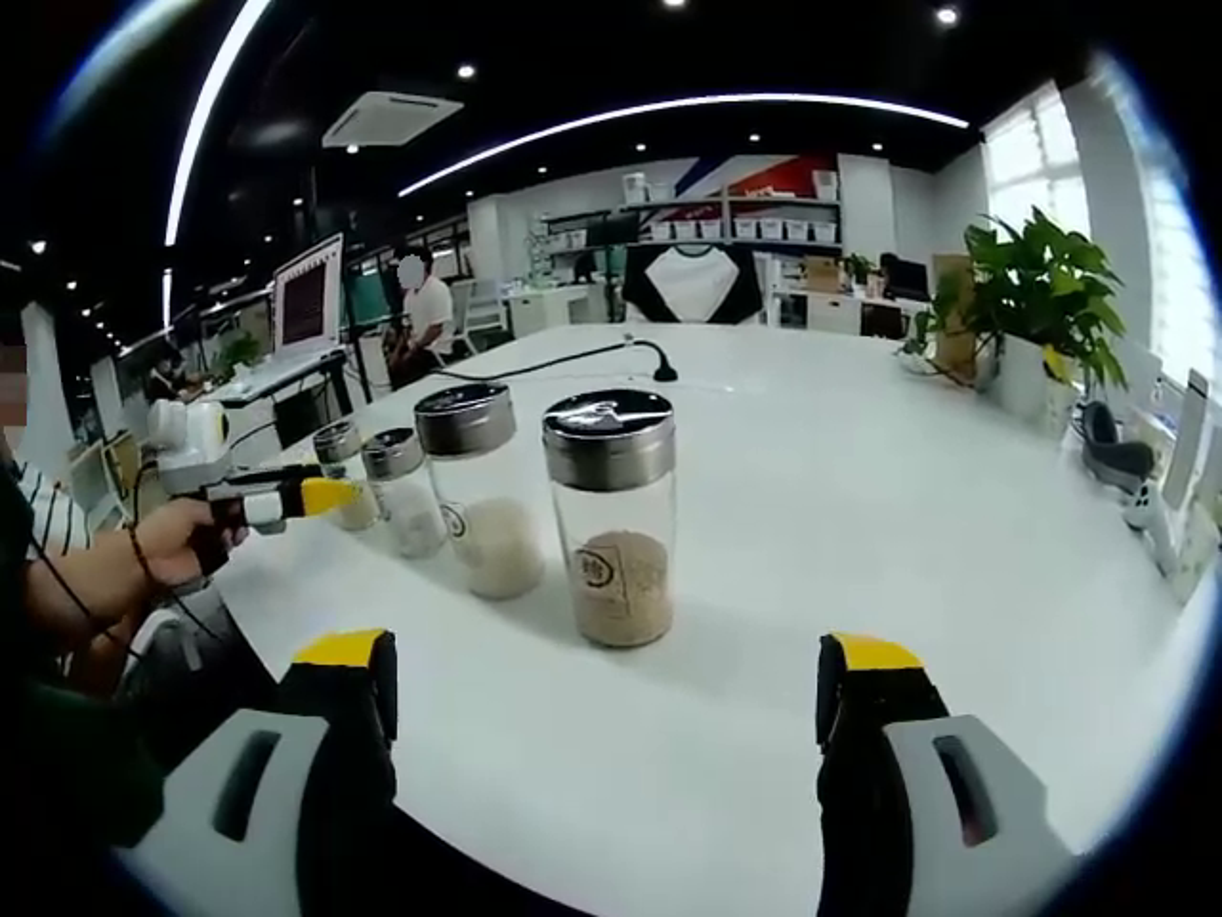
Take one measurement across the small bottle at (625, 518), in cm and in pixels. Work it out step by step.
Physical size ≈ 4.9 cm
Edge pixels: (558, 518), (673, 518)
Size in pixels = 673 - 558 = 115 px
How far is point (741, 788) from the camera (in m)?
0.115
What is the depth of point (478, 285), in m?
3.280
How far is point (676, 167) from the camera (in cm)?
434.3
